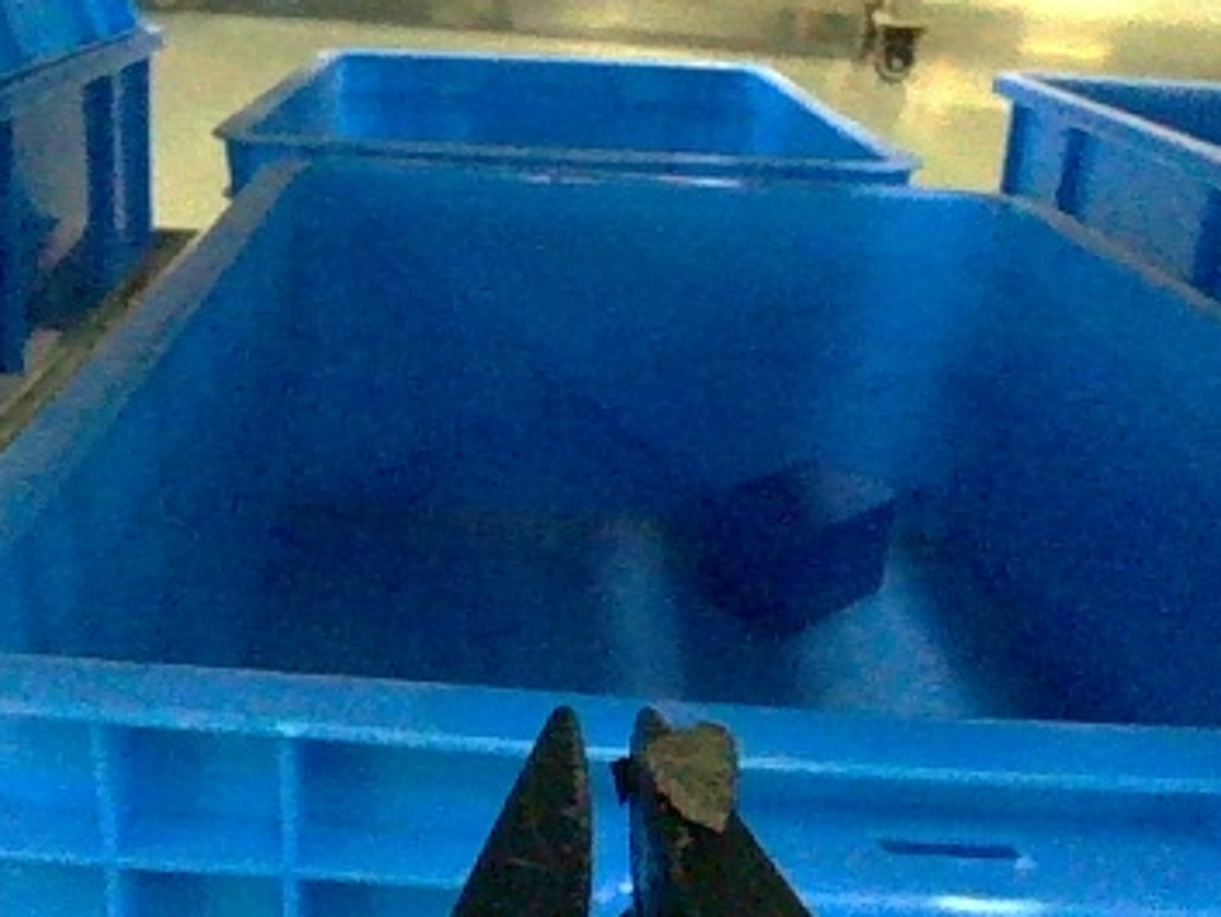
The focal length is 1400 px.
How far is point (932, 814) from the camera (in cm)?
19.5
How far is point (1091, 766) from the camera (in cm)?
18.8
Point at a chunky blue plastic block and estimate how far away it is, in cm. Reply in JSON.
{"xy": [721, 122], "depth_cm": 98.7}
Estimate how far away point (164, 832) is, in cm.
19.9
